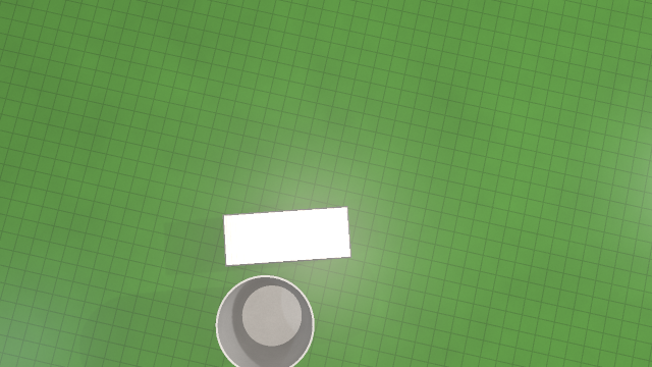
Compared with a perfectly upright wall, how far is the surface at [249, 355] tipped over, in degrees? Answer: ~10°
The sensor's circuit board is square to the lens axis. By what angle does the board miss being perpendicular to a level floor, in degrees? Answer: ~84°
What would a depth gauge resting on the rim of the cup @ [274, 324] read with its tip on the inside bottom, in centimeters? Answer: ~4 cm
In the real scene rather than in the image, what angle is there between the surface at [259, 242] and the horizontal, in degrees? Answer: ~0°
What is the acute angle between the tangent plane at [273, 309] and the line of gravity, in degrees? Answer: ~90°
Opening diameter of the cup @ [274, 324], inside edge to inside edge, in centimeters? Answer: ~5 cm
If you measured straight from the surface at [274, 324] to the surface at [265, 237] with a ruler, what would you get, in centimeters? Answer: ~5 cm
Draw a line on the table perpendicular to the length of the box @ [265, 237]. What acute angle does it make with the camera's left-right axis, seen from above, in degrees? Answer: ~83°
